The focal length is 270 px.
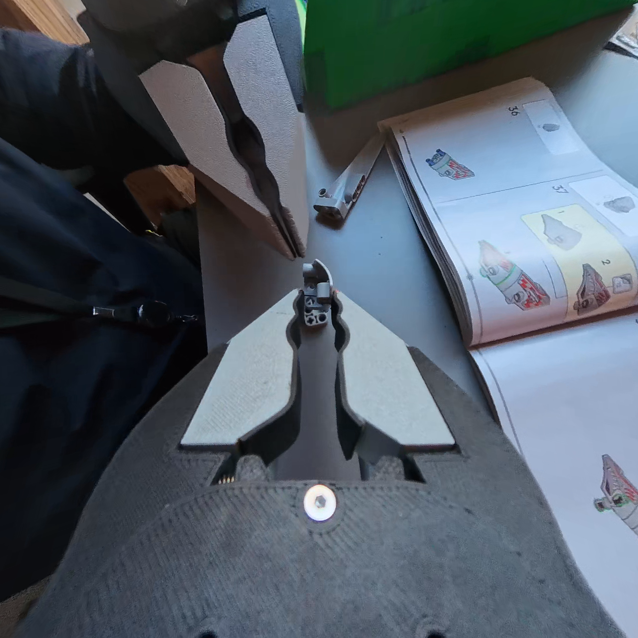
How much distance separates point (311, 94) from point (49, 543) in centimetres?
43.8

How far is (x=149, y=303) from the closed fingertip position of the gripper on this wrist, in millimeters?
205

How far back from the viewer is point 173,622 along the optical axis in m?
0.04

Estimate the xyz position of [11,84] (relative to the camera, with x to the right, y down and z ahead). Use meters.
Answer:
(-0.271, -0.207, 0.236)

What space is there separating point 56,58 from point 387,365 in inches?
14.88

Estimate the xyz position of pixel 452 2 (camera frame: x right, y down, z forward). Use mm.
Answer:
(88, -209, 177)

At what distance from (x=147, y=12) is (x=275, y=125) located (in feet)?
0.22

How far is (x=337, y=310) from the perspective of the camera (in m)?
0.12

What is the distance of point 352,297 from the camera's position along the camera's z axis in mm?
189

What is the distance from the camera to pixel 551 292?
149 millimetres

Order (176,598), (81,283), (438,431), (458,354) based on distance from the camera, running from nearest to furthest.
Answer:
1. (176,598)
2. (438,431)
3. (458,354)
4. (81,283)

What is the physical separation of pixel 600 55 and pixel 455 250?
0.22 m

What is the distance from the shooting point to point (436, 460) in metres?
0.06

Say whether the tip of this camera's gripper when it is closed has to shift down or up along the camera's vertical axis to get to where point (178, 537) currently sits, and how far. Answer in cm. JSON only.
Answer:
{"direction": "down", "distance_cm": 5.1}

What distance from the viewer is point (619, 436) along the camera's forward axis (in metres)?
0.15

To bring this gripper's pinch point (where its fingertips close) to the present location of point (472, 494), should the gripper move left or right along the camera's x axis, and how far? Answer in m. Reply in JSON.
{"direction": "right", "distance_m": 0.032}

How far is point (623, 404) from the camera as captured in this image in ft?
0.49

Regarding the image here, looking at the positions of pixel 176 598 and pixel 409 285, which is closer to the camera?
pixel 176 598

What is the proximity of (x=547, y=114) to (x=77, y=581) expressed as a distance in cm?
33.1

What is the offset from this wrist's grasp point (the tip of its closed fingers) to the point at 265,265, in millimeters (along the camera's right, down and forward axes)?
(-40, -27, 52)

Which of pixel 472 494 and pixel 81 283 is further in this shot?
pixel 81 283

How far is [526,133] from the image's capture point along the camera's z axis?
199mm

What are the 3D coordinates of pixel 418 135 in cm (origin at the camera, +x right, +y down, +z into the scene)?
(7.8, -14.4, 20.9)

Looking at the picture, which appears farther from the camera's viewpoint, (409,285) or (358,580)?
(409,285)

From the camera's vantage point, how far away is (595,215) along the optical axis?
16.2cm

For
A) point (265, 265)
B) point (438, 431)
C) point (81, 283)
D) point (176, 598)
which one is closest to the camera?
point (176, 598)

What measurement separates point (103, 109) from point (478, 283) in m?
0.35
